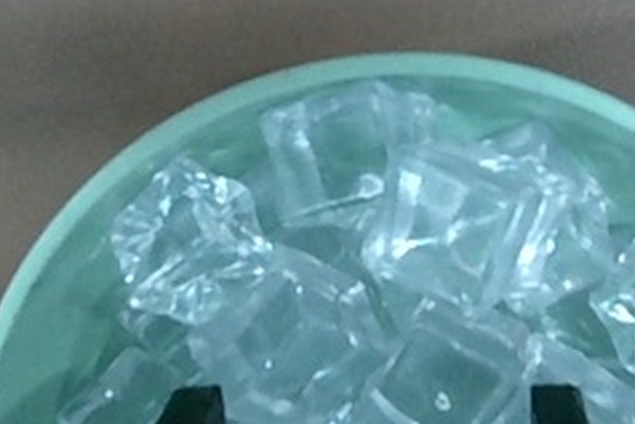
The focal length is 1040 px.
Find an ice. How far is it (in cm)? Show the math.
Pixel: (334, 140)
Endpoints: (271, 168), (423, 140)
Apparent span = √((423 − 271)² + (168 − 140)²) = 155 px
Physical span ≈ 2.5 cm
Distance from the camera = focal length × physical span / apparent span = 1040 × 2.5 / 155 = 16.8 cm
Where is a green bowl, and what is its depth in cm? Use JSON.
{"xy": [54, 324], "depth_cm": 16.1}
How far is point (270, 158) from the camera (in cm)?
16.5
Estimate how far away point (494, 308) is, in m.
0.17
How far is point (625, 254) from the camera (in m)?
0.17
